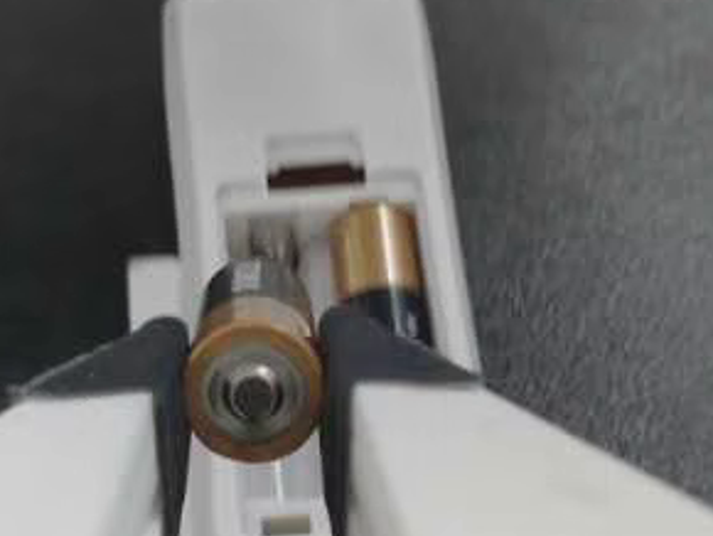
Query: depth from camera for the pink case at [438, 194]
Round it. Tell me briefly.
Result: I can't see the pink case here.
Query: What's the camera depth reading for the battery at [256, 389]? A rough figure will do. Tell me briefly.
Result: I'd say 124mm.
